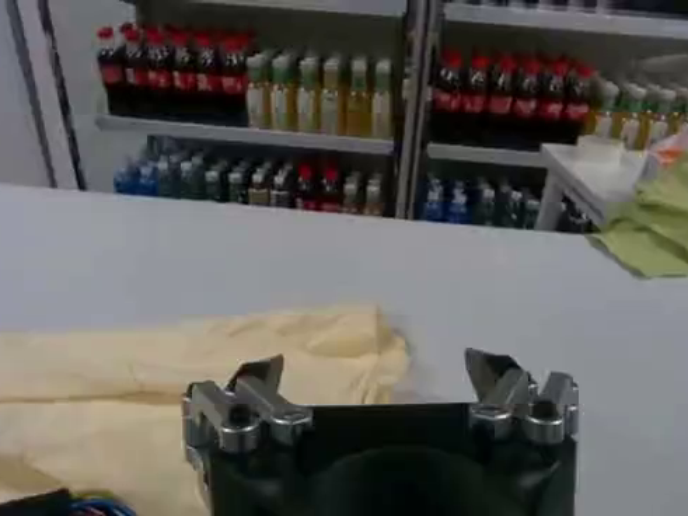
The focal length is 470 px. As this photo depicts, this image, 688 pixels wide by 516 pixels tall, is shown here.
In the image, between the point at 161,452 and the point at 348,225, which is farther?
the point at 348,225

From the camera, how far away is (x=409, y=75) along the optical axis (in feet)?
3.83

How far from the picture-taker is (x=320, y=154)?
1516 mm

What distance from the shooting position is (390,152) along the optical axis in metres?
1.35

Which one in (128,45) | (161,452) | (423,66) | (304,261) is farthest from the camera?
(128,45)

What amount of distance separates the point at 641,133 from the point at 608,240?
85.5cm

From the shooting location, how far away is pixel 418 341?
1.344 feet

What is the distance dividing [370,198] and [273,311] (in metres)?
1.03

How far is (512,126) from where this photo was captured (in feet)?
4.29

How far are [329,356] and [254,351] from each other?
6.3cm

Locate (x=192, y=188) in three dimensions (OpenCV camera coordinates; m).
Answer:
(-0.471, -0.216, 1.476)

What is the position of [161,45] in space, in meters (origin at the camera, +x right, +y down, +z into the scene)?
(-0.513, -0.599, 1.339)

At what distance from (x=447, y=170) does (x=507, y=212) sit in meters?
0.26

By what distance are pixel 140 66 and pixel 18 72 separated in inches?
41.98

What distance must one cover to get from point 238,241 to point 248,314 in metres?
0.16

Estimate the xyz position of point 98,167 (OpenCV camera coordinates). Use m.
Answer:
(-1.024, -0.377, 1.986)

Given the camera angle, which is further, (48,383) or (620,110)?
(620,110)

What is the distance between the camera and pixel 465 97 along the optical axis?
127.7cm

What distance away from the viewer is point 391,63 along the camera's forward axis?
131.5 centimetres

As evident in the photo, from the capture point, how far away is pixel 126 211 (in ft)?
2.06

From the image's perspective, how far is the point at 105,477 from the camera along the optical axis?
0.913ft

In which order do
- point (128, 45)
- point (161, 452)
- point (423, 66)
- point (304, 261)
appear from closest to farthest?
point (161, 452)
point (304, 261)
point (423, 66)
point (128, 45)

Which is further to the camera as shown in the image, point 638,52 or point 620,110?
point 638,52
